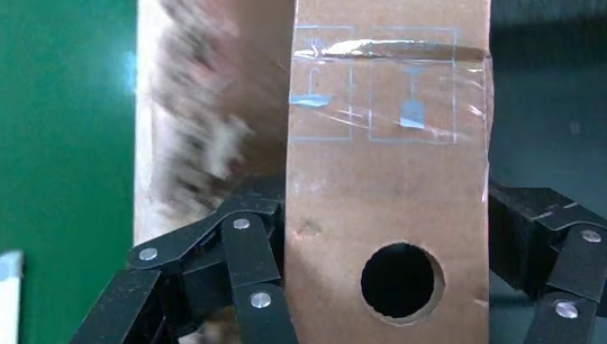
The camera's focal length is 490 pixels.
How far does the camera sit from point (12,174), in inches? About 19.8 in from the camera.
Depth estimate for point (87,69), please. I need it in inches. I'd estimate 19.3 in.
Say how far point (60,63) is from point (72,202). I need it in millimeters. approx 140 mm
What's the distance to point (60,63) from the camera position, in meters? Point (60,63) sits about 0.498 m away.
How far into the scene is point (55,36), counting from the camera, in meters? Maybe 0.502 m.
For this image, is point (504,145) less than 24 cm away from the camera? no
